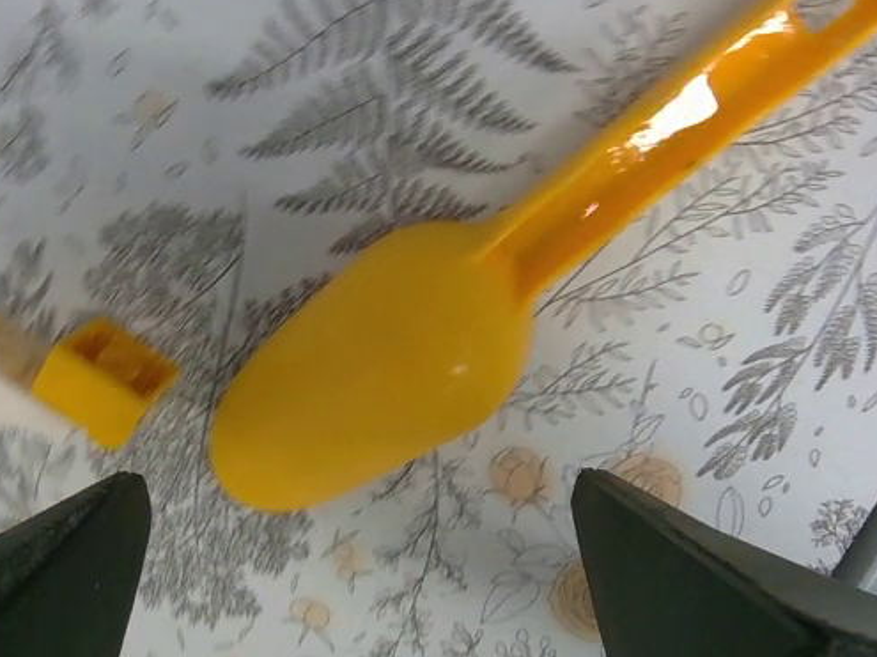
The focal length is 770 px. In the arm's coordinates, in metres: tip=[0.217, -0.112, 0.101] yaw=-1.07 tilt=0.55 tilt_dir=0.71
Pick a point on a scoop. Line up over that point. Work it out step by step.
Scoop: at (387, 371)
Spot straight below the gripper: (392, 384)
Error right in the picture ≈ -0.001 m
Error up in the picture ≈ 0.004 m
Picture right, in the arm's axes = (cos(yaw), sin(yaw)) = (cos(-1.07), sin(-1.07)) = (0.480, -0.877)
Picture up, in the arm's axes = (-sin(yaw), cos(yaw)) = (0.877, 0.480)
Move = error right × picture right + error up × picture up = -0.001 × (0.480, -0.877) + 0.004 × (0.877, 0.480) = (0.003, 0.003) m
Target = tip + move = (0.217, -0.112) + (0.003, 0.003) = (0.220, -0.109) m
Distance to move = √(0.003² + 0.003²) = 0.004 m
Lined up before moving (within 0.02 m)? 0.004 < 0.02, so yes
